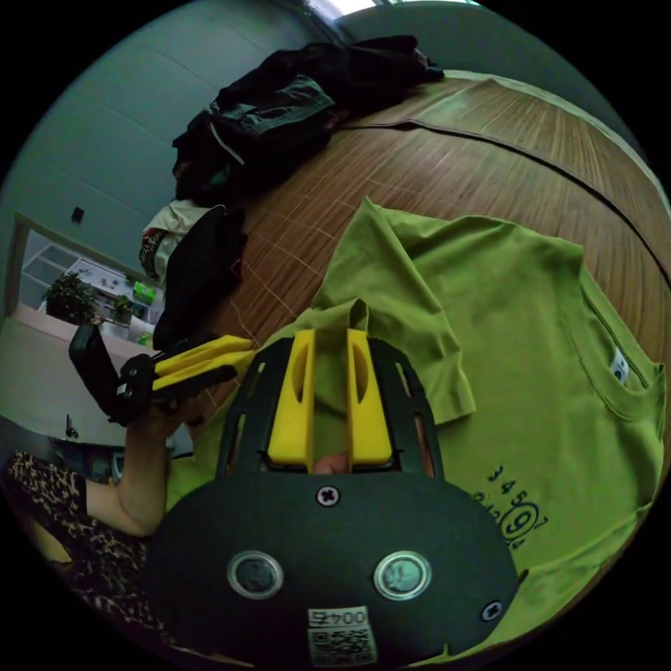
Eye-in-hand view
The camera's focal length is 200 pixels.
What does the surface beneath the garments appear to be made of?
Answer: Wood or wood-effect material
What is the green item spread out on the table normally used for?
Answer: Wearing on the upper body
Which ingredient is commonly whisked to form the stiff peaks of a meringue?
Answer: Egg whites
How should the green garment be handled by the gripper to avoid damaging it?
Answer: Grip the fabric gently, without tugging
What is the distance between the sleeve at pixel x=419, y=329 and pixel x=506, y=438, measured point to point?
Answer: Approximately 4.7 inches.
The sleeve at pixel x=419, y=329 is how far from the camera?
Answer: Roughly 6.4 inches.
